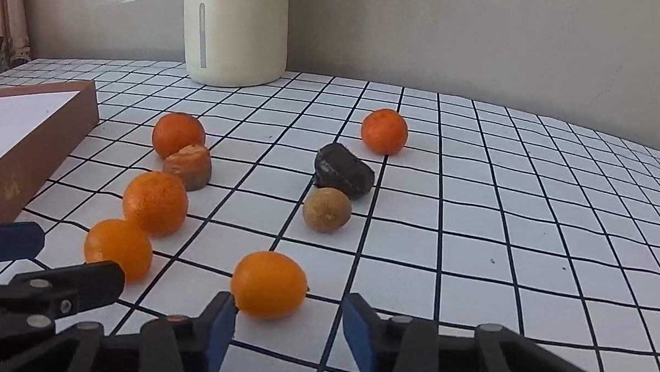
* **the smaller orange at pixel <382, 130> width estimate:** 0.038m.
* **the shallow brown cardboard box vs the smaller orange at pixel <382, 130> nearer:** The shallow brown cardboard box.
